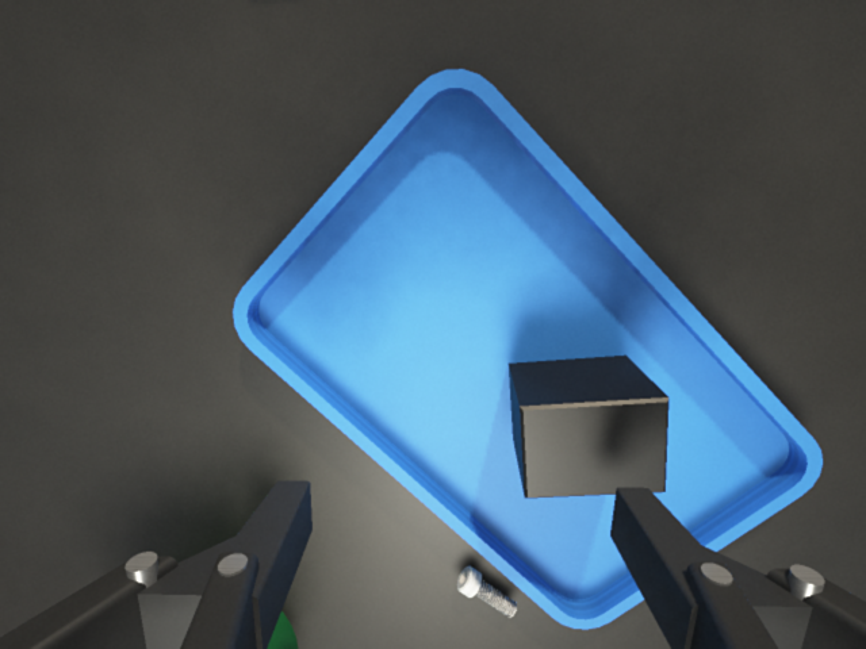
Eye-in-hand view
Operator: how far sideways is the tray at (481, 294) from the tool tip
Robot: Right 0.3 inches.
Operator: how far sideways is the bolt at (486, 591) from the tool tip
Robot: Right 0.5 inches.
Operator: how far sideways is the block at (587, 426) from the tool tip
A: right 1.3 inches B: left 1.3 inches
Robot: A: right 1.3 inches
